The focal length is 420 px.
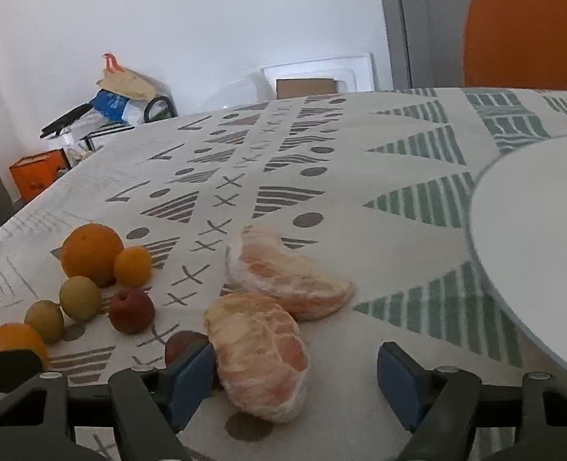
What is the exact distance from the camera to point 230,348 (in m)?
0.158

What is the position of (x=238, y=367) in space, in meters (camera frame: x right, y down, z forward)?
(-0.017, 0.050, 0.149)

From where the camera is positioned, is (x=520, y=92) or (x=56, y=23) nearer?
(x=520, y=92)

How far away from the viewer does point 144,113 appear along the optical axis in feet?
5.656

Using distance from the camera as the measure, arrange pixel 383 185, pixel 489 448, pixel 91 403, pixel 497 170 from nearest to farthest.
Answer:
pixel 91 403, pixel 489 448, pixel 497 170, pixel 383 185

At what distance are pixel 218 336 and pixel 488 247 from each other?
0.379 ft

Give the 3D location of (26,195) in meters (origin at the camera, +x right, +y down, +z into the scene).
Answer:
(-1.652, -0.239, 2.354)

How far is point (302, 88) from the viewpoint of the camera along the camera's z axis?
165.7 cm

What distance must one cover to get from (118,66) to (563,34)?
6.127ft

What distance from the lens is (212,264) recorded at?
0.249 m

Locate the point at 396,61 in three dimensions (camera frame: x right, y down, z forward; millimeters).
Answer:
(435, -665, 1518)

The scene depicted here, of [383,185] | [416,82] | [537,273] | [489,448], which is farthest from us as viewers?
[416,82]

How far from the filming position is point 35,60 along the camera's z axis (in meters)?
1.920

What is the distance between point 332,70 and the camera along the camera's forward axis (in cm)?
160.4

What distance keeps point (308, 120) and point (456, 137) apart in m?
0.153

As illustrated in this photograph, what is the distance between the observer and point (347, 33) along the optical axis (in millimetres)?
1516

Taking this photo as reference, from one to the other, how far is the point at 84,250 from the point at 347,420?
0.603ft

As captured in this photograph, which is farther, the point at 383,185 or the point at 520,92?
the point at 520,92

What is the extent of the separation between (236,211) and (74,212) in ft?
0.584

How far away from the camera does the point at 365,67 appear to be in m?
1.557

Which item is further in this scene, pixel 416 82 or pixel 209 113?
pixel 416 82

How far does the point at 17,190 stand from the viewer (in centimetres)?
240.8

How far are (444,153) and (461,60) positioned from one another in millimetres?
1403
